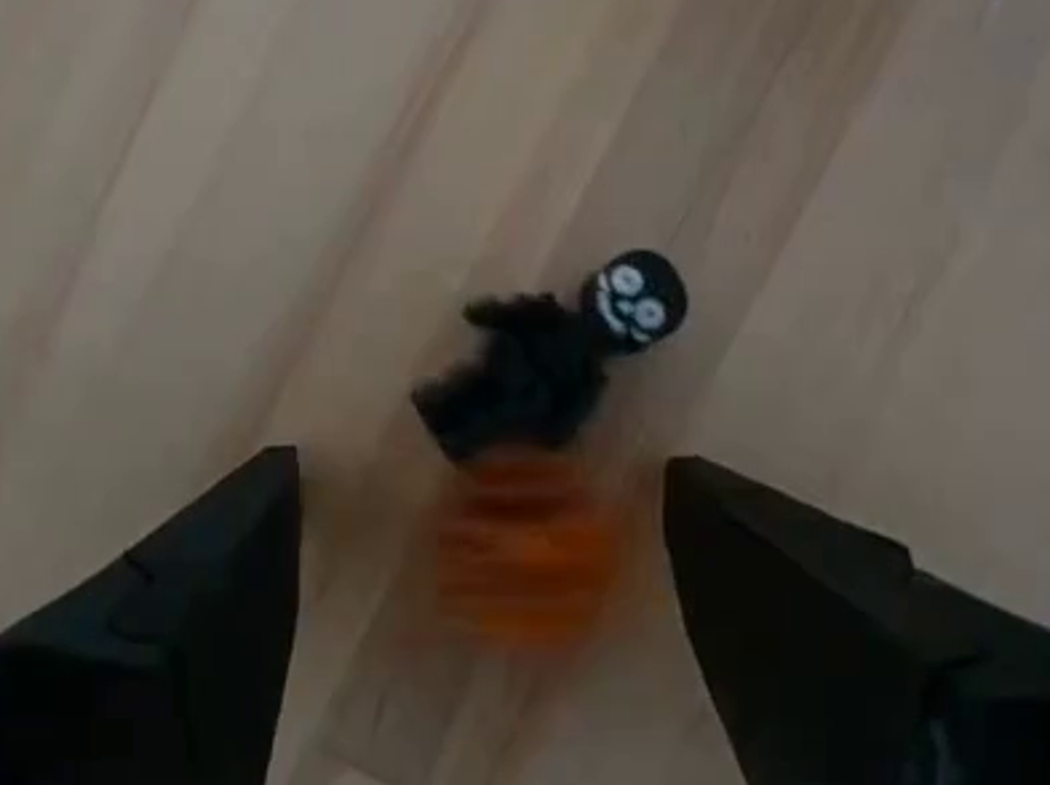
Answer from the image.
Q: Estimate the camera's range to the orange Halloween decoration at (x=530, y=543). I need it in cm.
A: About 10.9 cm.
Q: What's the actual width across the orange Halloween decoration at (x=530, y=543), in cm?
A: About 2.3 cm.
